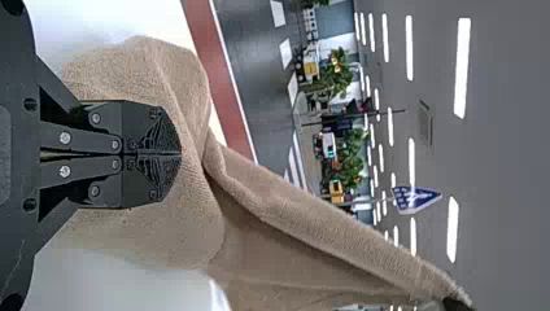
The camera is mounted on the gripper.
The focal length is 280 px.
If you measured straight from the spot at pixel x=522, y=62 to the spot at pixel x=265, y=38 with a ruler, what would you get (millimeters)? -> The actual distance between the spot at pixel x=522, y=62 and the spot at pixel x=265, y=38 is close to 3633 mm.
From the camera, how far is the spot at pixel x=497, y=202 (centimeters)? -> From the viewpoint of this photo, the spot at pixel x=497, y=202 is 323 cm away.
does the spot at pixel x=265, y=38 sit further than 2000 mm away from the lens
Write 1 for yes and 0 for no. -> 1
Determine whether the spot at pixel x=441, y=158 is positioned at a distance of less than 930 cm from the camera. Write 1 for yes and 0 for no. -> 1
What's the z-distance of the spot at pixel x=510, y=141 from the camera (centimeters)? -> The distance from the camera to the spot at pixel x=510, y=141 is 284 cm.
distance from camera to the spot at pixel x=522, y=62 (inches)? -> From the lens, the spot at pixel x=522, y=62 is about 99 in away.
